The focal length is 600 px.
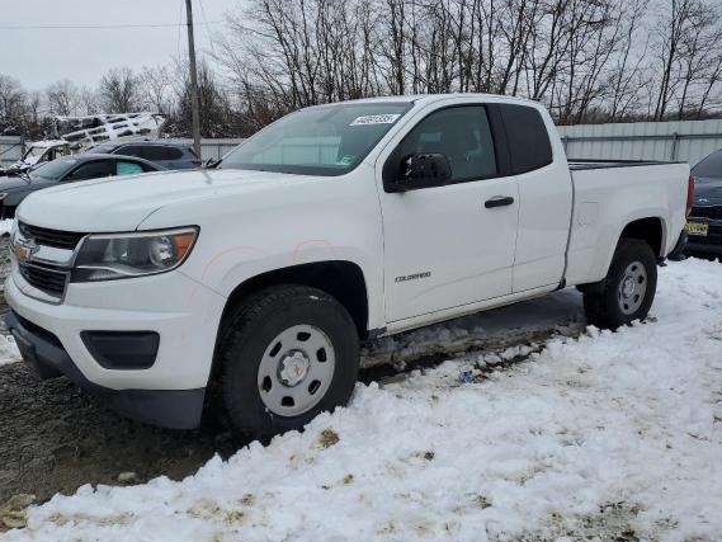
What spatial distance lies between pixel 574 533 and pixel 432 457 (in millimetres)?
744

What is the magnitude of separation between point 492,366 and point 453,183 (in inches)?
54.9

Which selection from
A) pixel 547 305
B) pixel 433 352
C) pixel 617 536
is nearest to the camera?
pixel 617 536

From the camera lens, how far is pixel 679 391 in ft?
12.5

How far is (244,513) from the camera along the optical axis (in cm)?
255

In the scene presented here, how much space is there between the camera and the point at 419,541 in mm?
2378

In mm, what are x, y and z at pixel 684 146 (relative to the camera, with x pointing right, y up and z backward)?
(7938, 3050, -14765)

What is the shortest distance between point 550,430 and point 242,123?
2762cm

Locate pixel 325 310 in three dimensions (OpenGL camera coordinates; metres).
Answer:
(-0.18, -0.20, -3.12)

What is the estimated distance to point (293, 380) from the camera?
10.2ft

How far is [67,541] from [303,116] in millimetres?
3035

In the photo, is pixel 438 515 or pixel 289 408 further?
pixel 289 408

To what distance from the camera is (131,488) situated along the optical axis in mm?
2747

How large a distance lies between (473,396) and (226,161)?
2.31 meters

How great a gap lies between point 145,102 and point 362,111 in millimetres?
62482

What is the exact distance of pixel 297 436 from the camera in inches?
121

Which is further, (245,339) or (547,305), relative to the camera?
(547,305)

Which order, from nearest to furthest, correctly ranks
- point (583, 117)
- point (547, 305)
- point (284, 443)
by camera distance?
1. point (284, 443)
2. point (547, 305)
3. point (583, 117)

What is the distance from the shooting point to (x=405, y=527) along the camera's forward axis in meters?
2.46

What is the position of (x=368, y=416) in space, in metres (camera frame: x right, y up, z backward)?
(0.04, -0.80, -3.33)

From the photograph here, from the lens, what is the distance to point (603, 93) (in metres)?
24.5

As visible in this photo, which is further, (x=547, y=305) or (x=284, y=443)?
(x=547, y=305)

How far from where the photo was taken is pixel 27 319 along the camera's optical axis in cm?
295
